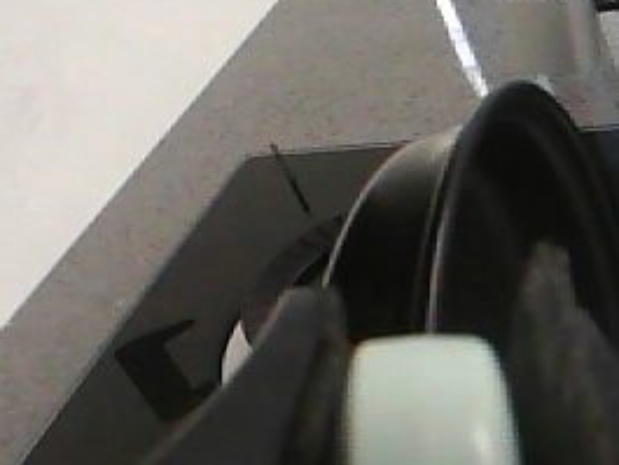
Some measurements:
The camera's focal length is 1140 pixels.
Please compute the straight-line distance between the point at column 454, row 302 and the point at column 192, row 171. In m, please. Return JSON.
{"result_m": 0.632}
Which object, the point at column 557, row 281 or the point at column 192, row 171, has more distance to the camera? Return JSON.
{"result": "point at column 192, row 171"}
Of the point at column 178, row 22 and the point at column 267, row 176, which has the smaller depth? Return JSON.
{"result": "point at column 267, row 176"}
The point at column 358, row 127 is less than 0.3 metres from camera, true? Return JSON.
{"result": false}
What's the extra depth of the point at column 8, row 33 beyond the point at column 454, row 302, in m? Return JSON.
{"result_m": 0.549}
